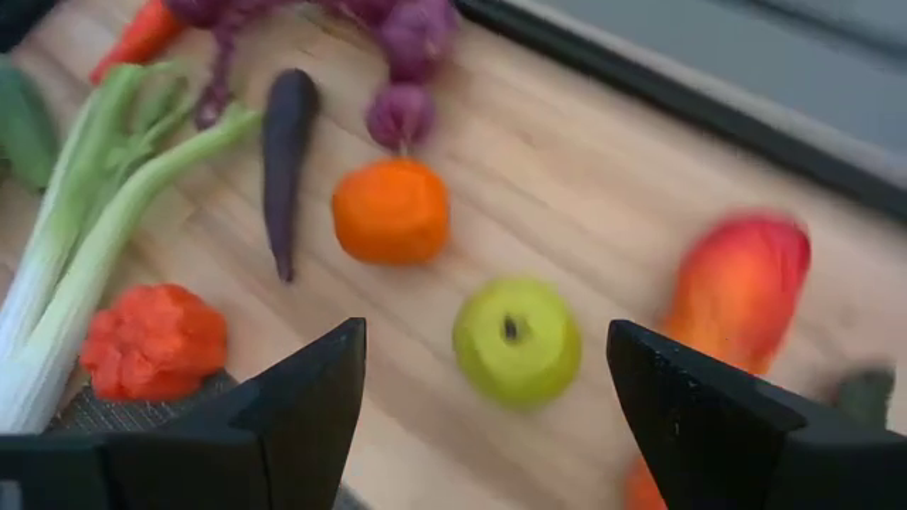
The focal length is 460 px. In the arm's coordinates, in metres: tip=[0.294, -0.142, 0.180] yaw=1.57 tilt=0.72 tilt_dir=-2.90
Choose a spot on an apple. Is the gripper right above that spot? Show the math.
Apple: at (517, 344)
Where the gripper would land: (524, 380)
Error right in the picture ≈ -0.002 m
Error up in the picture ≈ 0.017 m
Picture right, in the arm's axes = (cos(yaw), sin(yaw)) = (cos(1.57), sin(1.57)) = (0.001, 1.000)
Picture up, in the arm's axes = (-sin(yaw), cos(yaw)) = (-1.000, 0.001)
Move = error right × picture right + error up × picture up = -0.002 × (0.001, 1.000) + 0.017 × (-1.000, 0.001) = (-0.017, -0.002) m
Target = tip + move = (0.294, -0.142) + (-0.017, -0.002) = (0.277, -0.144) m
Length of the move = √((-0.017)² + (-0.002)²) = 0.017 m
Lined up (within 0.02 m)? 0.017 < 0.02, so yes
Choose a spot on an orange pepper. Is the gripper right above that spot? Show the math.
Orange pepper: at (156, 342)
Where the gripper would land: (524, 380)
Error right in the picture ≈ -0.219 m
Error up in the picture ≈ 0.026 m
Picture right, in the arm's axes = (cos(yaw), sin(yaw)) = (cos(1.57), sin(1.57)) = (0.001, 1.000)
Picture up, in the arm's axes = (-sin(yaw), cos(yaw)) = (-1.000, 0.001)
Move = error right × picture right + error up × picture up = -0.219 × (0.001, 1.000) + 0.026 × (-1.000, 0.001) = (-0.026, -0.219) m
Target = tip + move = (0.294, -0.142) + (-0.026, -0.219) = (0.268, -0.361) m
Length of the move = √((-0.026)² + (-0.219)²) = 0.221 m
Lined up (within 0.02 m)? 0.221 ≥ 0.02, so no
